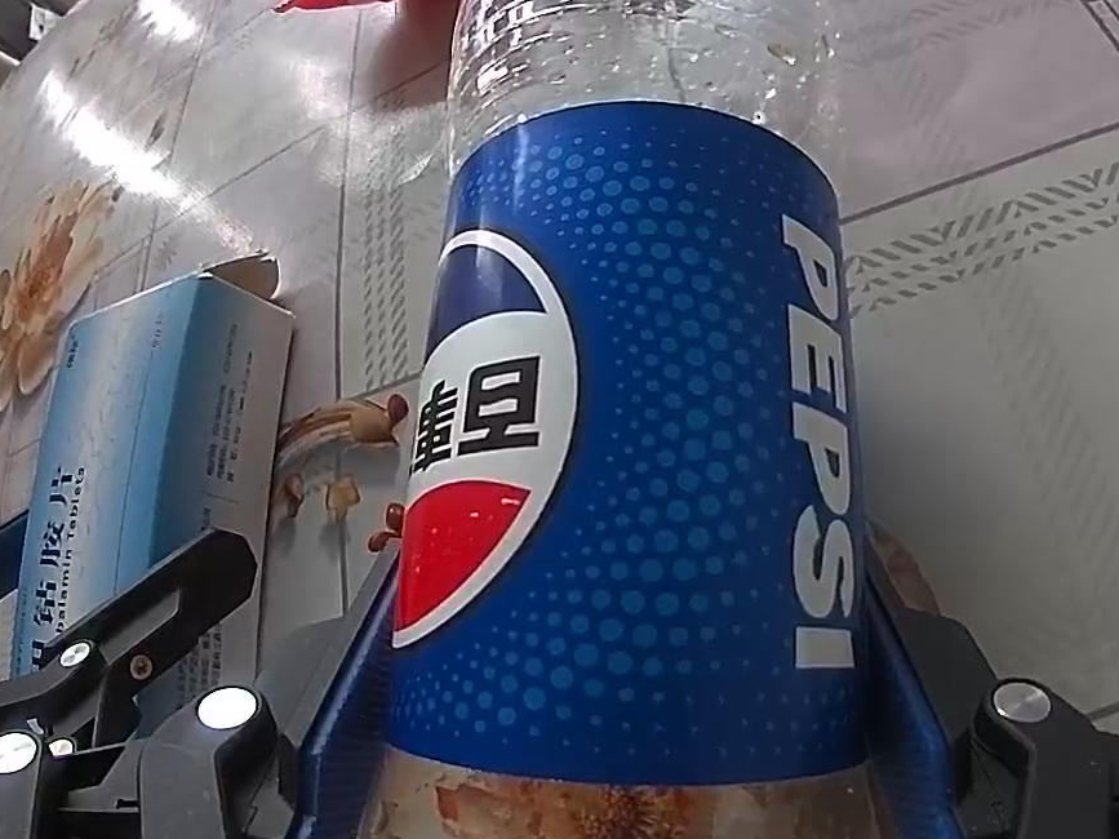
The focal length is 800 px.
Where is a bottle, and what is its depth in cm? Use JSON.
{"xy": [550, 746], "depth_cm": 7.3}
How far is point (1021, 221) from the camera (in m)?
0.133
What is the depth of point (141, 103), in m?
0.312
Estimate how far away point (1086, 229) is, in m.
0.127
